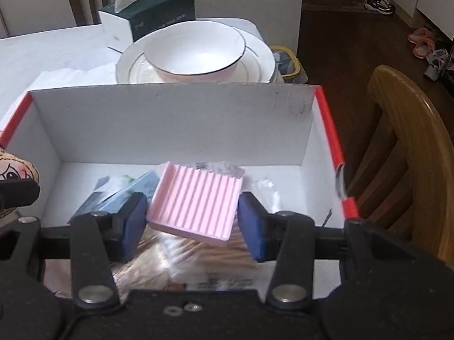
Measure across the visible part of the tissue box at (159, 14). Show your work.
Actual span: about 16.1 cm
Opposite edges: (104, 31), (194, 5)
Apparent span = sqrt((194 - 104)^2 + (31 - 5)^2) = 94 px
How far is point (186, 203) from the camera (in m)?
0.14
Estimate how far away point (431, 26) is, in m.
1.88
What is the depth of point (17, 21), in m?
1.27
